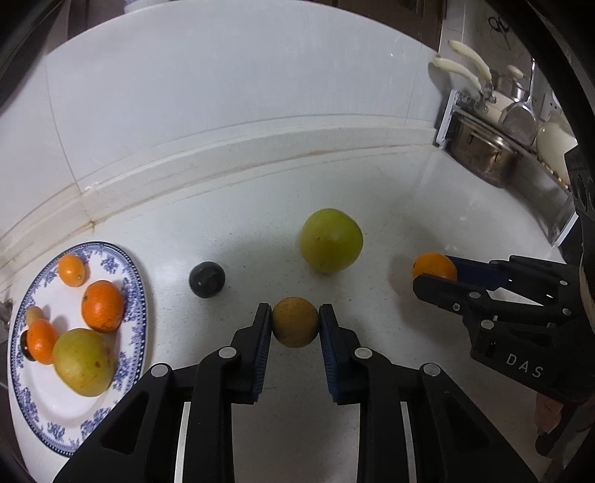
> So how far away from us is the plum @ 207,279 in this picture?
(A) 15.4 cm (B) 27.7 cm
A
> So how far away from us is the pear @ 330,240 in this picture?
(A) 10.3 cm (B) 25.2 cm (C) 6.6 cm (D) 16.1 cm
D
> So how far away from us is the small fruit @ 295,321 in this picture?
(A) 33.4 cm (B) 15.5 cm (C) 10.5 cm (D) 22.7 cm
C
> So how far away from us is the counter @ 391,193 in this picture?
(A) 28.0 cm (B) 12.8 cm
A
